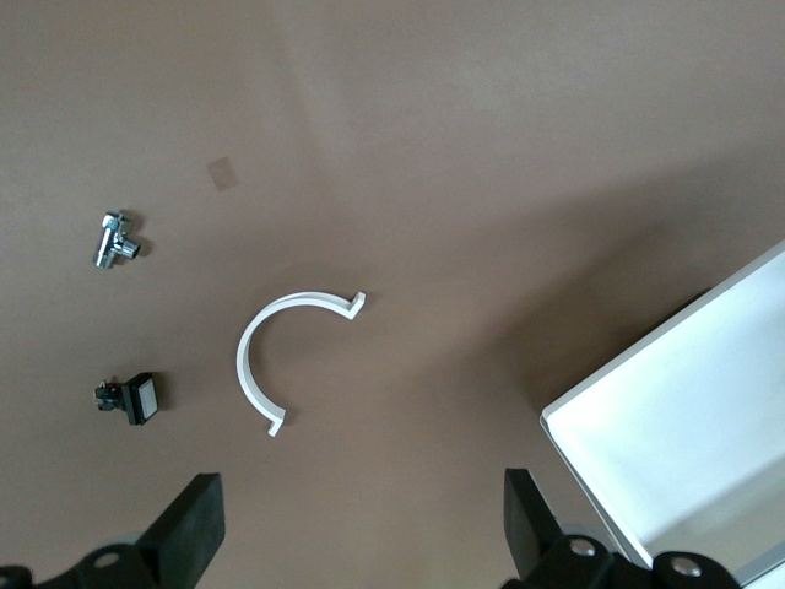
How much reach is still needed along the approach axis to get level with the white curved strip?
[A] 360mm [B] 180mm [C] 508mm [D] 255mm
[A] 360mm
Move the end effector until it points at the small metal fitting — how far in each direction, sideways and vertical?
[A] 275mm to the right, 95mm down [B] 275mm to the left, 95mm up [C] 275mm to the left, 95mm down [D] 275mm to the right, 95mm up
[B] 275mm to the left, 95mm up
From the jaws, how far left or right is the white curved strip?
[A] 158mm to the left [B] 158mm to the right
[A] 158mm to the left
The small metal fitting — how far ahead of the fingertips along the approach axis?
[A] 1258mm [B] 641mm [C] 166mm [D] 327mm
[D] 327mm
